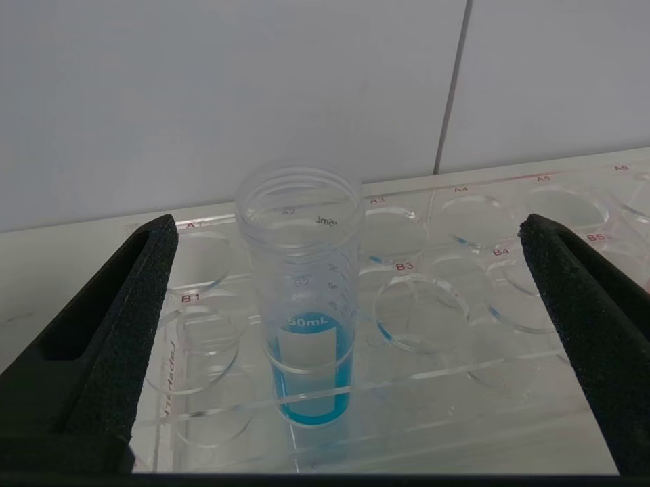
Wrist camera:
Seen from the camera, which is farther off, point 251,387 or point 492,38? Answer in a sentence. As for point 251,387 and point 492,38, the farther away is point 492,38.
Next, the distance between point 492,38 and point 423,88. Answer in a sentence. Measured point to point, point 492,38 and point 423,88 are 45 mm apart.
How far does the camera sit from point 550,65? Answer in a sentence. From the look of it, point 550,65 is 268 mm from the camera.
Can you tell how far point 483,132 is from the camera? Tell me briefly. Along the camera's viewing axis, point 483,132 is 296 mm out.
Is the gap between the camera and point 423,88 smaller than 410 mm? Yes
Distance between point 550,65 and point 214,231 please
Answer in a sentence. The segment joining point 550,65 and point 214,231 has a length of 231 mm.
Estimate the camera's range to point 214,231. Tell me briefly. From the lens, point 214,231 is about 275 mm away.
